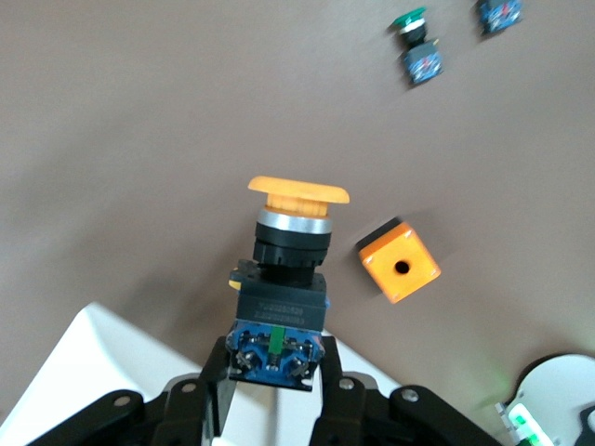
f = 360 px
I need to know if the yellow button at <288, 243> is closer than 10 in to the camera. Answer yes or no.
Yes
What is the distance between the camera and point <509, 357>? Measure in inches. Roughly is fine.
23 in
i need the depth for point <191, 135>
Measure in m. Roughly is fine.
0.47 m
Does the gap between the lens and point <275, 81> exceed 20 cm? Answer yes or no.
Yes
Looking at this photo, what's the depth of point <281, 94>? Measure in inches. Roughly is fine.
18 in
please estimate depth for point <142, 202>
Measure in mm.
502 mm
